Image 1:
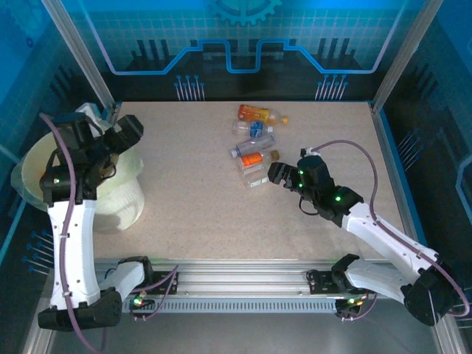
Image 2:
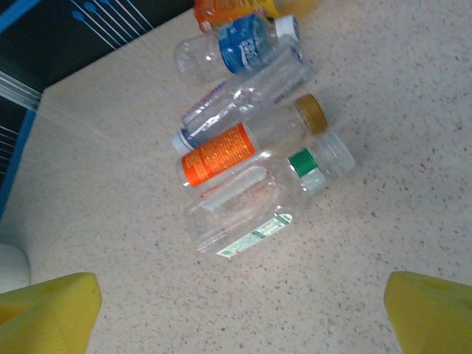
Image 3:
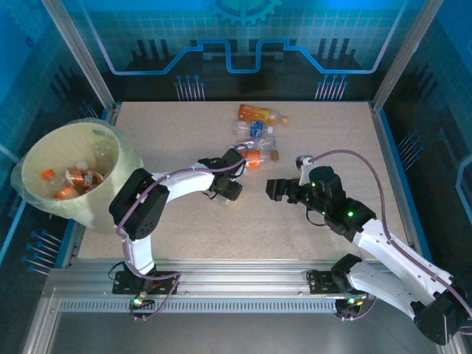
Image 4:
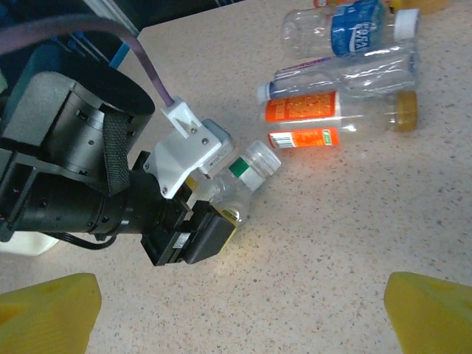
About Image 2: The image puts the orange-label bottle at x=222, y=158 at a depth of 28.4 cm.
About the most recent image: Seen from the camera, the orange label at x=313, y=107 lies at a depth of 29.8 cm.
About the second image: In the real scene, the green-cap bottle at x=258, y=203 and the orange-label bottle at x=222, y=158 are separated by 5.9 cm, point to point.
